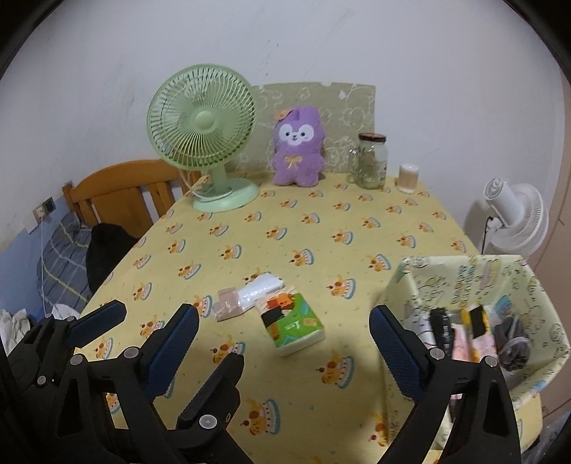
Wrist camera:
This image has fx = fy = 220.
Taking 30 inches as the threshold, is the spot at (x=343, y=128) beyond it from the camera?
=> nope
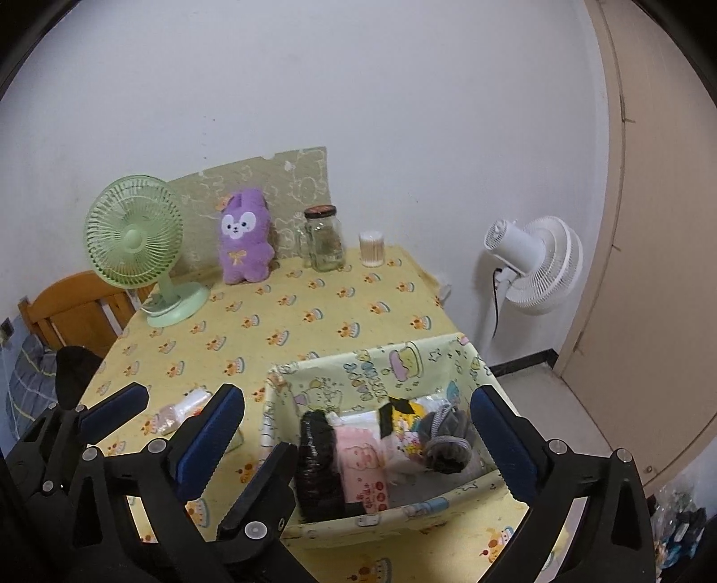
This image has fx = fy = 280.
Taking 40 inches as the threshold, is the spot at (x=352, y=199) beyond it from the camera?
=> nope
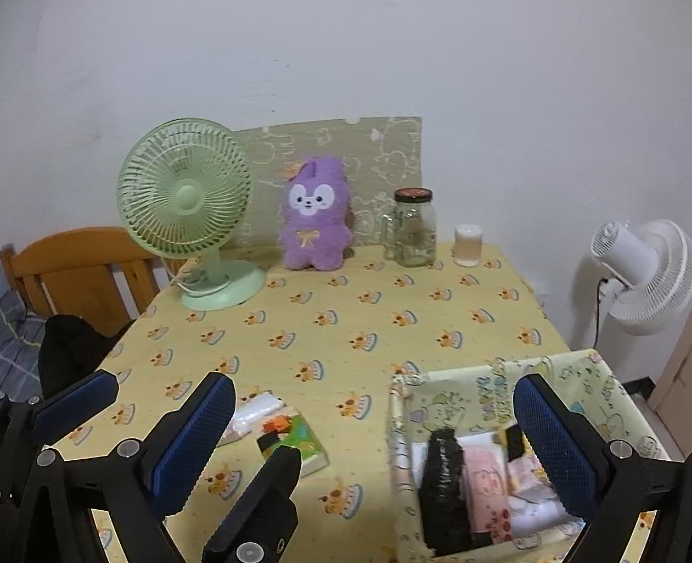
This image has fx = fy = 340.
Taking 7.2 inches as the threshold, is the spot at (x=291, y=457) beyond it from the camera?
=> nope
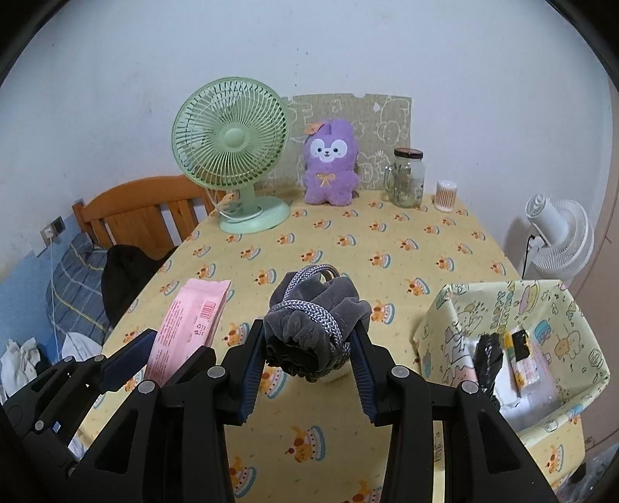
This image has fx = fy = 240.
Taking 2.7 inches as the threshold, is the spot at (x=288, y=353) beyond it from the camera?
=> yep
